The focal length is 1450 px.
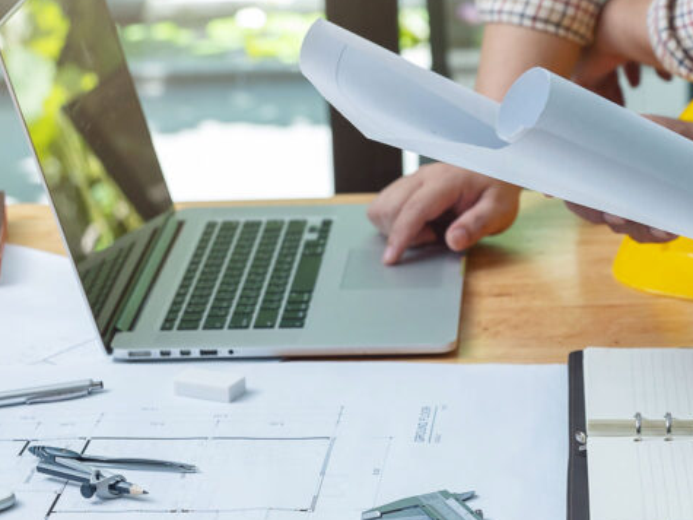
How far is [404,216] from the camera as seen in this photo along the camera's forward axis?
4.22 feet

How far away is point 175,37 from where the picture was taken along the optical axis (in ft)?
8.85

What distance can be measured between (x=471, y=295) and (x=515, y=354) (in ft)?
0.44

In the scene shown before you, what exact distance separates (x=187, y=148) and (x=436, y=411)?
73.0 inches

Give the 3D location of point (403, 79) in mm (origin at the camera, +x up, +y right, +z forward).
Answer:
(98, 31, 794)

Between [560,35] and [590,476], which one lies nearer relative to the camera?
[590,476]

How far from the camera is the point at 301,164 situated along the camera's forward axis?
9.17ft

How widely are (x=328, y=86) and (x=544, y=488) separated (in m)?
0.28

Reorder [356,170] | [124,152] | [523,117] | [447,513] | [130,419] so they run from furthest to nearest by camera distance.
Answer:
1. [356,170]
2. [124,152]
3. [130,419]
4. [447,513]
5. [523,117]

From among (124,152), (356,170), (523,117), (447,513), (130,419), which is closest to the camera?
(523,117)

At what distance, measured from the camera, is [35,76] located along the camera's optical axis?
1.12 m

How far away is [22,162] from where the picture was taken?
291 centimetres

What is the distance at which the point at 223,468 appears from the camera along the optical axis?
0.93 metres

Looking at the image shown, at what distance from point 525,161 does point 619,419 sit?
0.25 m

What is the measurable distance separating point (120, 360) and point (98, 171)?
0.18 m

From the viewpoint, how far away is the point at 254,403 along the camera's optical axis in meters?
1.04

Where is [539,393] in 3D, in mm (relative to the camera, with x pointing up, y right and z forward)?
(-95, 137, 1025)

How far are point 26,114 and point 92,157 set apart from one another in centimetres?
16

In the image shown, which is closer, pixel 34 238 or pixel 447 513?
pixel 447 513

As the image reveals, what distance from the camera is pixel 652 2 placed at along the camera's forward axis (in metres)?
1.39

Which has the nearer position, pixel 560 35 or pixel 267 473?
pixel 267 473

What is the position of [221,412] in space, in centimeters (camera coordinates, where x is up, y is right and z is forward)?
(-11, -9, 102)

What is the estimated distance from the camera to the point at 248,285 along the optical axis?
1250 millimetres
